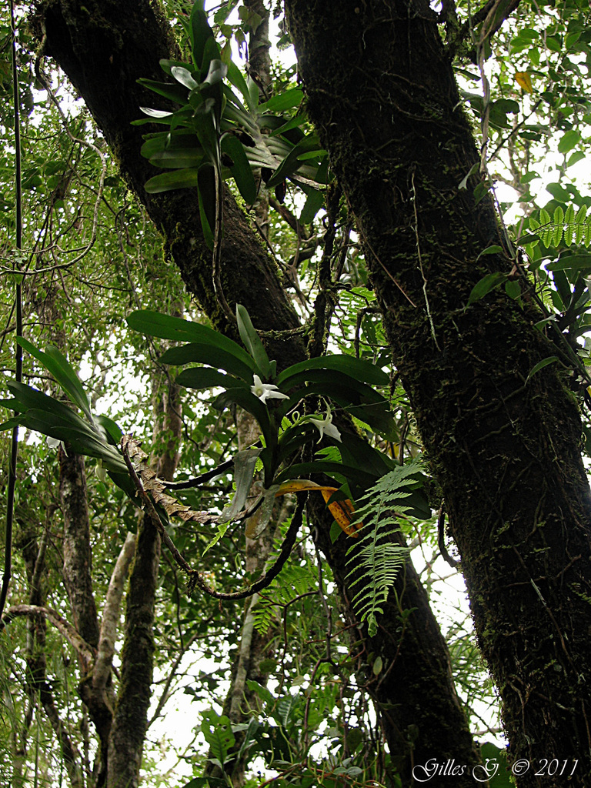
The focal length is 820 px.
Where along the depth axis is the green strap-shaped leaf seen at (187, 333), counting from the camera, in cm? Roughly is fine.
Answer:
104 centimetres
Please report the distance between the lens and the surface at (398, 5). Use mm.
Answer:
1101 millimetres
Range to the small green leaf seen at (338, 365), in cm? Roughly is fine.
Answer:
106 centimetres
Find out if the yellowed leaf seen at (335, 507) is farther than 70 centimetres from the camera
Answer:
yes
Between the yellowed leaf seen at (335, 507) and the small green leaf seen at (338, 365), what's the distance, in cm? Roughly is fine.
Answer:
20 centimetres
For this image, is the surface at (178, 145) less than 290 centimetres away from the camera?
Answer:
yes
